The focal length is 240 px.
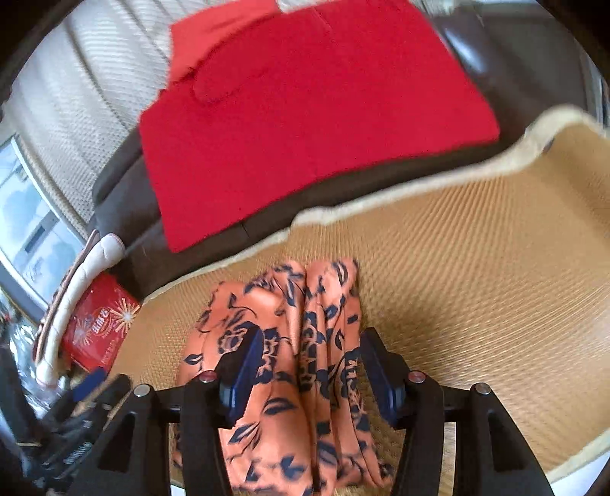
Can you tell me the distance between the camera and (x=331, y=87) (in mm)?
410

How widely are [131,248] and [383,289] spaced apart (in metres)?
0.779

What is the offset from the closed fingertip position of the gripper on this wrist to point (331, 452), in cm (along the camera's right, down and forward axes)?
(1.6, 10.8, 0.9)

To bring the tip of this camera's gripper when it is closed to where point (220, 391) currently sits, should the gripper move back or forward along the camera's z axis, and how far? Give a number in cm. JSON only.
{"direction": "back", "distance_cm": 5.8}

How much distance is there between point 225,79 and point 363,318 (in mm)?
602

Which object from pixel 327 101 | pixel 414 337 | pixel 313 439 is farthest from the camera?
pixel 327 101

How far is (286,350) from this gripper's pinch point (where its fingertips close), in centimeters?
9.9

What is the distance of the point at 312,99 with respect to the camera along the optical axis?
1.392 feet

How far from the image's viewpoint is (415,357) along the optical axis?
20.7cm

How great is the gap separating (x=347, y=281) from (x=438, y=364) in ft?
0.460

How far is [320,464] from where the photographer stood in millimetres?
129

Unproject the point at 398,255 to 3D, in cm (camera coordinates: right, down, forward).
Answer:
(12.3, -1.4, 30.4)

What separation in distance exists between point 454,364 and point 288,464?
6.81 inches

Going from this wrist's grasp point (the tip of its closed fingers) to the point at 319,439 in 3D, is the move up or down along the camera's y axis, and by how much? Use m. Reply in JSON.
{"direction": "down", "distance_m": 0.100}

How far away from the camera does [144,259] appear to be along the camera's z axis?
2.110 feet

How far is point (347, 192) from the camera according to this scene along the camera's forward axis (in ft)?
1.595

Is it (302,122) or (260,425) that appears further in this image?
(302,122)

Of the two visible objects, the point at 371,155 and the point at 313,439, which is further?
the point at 371,155

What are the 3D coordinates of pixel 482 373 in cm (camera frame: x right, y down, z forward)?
(16.5, 10.3, 16.0)

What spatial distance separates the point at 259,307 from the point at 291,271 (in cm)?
5.9

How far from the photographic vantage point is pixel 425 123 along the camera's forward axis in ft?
1.295

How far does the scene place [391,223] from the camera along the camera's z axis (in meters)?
0.351

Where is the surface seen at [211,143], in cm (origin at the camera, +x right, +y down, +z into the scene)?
(-23.5, -29.4, 47.7)

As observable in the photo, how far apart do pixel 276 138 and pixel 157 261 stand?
0.526 m

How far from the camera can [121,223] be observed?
1.962 ft

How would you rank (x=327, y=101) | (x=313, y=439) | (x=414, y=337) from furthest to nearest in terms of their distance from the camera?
(x=327, y=101) → (x=414, y=337) → (x=313, y=439)

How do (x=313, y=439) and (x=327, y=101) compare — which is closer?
(x=313, y=439)
